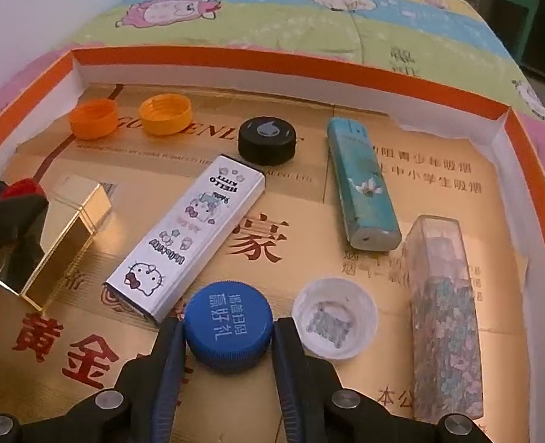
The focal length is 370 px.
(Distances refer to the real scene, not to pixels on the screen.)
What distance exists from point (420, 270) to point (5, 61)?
380 mm

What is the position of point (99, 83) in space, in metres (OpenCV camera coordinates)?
(-0.123, -0.101, 0.234)

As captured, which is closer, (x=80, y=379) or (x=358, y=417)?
(x=358, y=417)

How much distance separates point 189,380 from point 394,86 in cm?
18.9

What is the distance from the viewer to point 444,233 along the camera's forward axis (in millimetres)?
138

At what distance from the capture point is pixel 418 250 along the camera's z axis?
0.14 metres

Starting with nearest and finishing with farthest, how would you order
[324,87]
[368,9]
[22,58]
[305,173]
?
[305,173], [324,87], [22,58], [368,9]

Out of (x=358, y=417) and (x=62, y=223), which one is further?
(x=62, y=223)

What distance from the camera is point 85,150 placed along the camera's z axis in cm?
18.6

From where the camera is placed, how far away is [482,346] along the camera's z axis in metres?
0.13

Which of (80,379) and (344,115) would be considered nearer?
(80,379)

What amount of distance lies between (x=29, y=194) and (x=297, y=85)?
0.16 metres

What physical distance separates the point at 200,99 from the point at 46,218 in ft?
0.41

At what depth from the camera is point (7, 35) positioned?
0.844ft

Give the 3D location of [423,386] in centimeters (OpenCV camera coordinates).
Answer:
(5.3, 5.6, 11.1)

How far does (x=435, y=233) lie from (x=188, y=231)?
0.10 m

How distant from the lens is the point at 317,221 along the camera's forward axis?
0.529 ft

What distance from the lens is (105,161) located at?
180mm

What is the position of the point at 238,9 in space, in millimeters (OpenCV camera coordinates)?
(-31, -222, 344)

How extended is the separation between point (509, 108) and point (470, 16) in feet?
1.13

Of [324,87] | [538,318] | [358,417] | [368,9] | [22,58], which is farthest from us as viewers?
[368,9]

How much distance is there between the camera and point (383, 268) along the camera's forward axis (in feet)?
0.49

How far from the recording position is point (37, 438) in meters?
0.06
